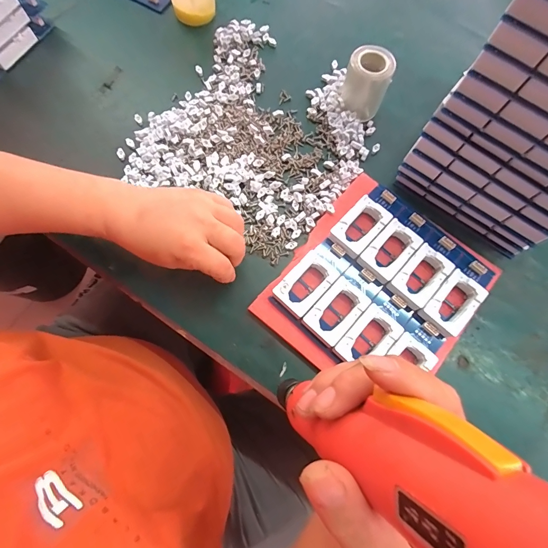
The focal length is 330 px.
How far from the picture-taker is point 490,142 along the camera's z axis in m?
0.297

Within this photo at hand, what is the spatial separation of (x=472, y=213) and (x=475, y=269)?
63mm

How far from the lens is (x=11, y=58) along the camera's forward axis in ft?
1.404

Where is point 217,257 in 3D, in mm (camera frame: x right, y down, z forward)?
(-52, -15, 301)

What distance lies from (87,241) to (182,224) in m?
0.158

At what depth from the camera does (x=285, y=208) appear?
1.254ft

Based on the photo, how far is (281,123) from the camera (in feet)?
1.355

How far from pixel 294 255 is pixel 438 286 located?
0.153m

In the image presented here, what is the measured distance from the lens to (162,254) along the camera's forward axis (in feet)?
0.968

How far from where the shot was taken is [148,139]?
0.394 metres

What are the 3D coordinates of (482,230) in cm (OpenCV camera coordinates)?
(24.1, -5.1, 38.1)

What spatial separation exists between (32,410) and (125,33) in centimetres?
49.2

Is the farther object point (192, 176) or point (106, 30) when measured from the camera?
point (106, 30)

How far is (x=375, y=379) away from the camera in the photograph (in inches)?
5.80

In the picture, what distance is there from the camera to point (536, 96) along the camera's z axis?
0.249 meters

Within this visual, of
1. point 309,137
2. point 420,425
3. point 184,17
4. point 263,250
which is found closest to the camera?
point 420,425

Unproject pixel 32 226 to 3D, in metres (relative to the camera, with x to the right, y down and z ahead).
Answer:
(-0.224, -0.044, 0.305)

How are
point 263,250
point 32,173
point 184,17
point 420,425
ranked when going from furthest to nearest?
point 184,17
point 263,250
point 32,173
point 420,425

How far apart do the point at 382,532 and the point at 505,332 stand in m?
0.299

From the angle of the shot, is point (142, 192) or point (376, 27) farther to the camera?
point (376, 27)

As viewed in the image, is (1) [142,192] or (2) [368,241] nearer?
(1) [142,192]

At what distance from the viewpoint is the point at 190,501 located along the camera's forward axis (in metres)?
0.294

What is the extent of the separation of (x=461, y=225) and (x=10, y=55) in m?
0.607
